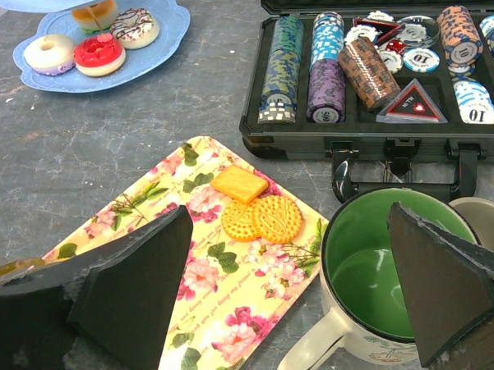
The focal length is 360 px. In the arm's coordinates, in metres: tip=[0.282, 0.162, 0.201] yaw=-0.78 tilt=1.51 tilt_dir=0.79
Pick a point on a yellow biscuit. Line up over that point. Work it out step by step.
Yellow biscuit: at (275, 210)
Where the gripper would land: (308, 323)
Error right in the picture ≈ -0.027 m
Error up in the picture ≈ 0.098 m
Picture right, in the arm's axes = (cos(yaw), sin(yaw)) = (cos(-0.78), sin(-0.78)) = (0.711, -0.703)
Picture up, in the arm's axes = (-sin(yaw), cos(yaw)) = (0.703, 0.711)
Move = error right * picture right + error up * picture up = -0.027 * (0.711, -0.703) + 0.098 * (0.703, 0.711) = (0.050, 0.089) m
Goal = tip + move = (0.282, 0.162) + (0.050, 0.089) = (0.332, 0.251) m
Length of the move = sqrt(0.050^2 + 0.089^2) = 0.102 m
Lined up to begin with (within 0.02 m)? 0.102 >= 0.02, so no
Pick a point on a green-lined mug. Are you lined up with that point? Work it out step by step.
Green-lined mug: at (362, 326)
Where the gripper would land: (308, 323)
Error right in the picture ≈ 0.035 m
Error up in the picture ≈ -0.026 m
Picture right, in the arm's axes = (cos(yaw), sin(yaw)) = (cos(-0.78), sin(-0.78)) = (0.711, -0.703)
Picture up, in the arm's axes = (-sin(yaw), cos(yaw)) = (0.703, 0.711)
Move = error right * picture right + error up * picture up = 0.035 * (0.711, -0.703) + (-0.026) * (0.703, 0.711) = (0.007, -0.043) m
Goal = tip + move = (0.282, 0.162) + (0.007, -0.043) = (0.289, 0.119) m
Length of the move = sqrt(0.007^2 + (-0.043)^2) = 0.044 m
Lined up (within 0.02 m)? 0.044 >= 0.02, so no
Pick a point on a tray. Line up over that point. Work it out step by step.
Tray: at (239, 295)
Where the gripper would land: (308, 323)
Error right in the picture ≈ -0.061 m
Error up in the picture ≈ 0.024 m
Picture right, in the arm's axes = (cos(yaw), sin(yaw)) = (cos(-0.78), sin(-0.78)) = (0.711, -0.703)
Picture up, in the arm's axes = (-sin(yaw), cos(yaw)) = (0.703, 0.711)
Move = error right * picture right + error up * picture up = -0.061 * (0.711, -0.703) + 0.024 * (0.703, 0.711) = (-0.026, 0.060) m
Goal = tip + move = (0.282, 0.162) + (-0.026, 0.060) = (0.256, 0.222) m
Length of the move = sqrt((-0.026)^2 + 0.060^2) = 0.065 m
Lined up to begin with (within 0.02 m)? 0.065 >= 0.02, so no
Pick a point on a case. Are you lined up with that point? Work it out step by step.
Case: at (360, 139)
Where the gripper would land: (308, 323)
Error right in the picture ≈ 0.059 m
Error up in the picture ≈ 0.161 m
Picture right, in the arm's axes = (cos(yaw), sin(yaw)) = (cos(-0.78), sin(-0.78)) = (0.711, -0.703)
Picture up, in the arm's axes = (-sin(yaw), cos(yaw)) = (0.703, 0.711)
Move = error right * picture right + error up * picture up = 0.059 * (0.711, -0.703) + 0.161 * (0.703, 0.711) = (0.155, 0.073) m
Goal = tip + move = (0.282, 0.162) + (0.155, 0.073) = (0.437, 0.235) m
Length of the move = sqrt(0.155^2 + 0.073^2) = 0.171 m
Lined up (within 0.02 m)? 0.171 >= 0.02, so no
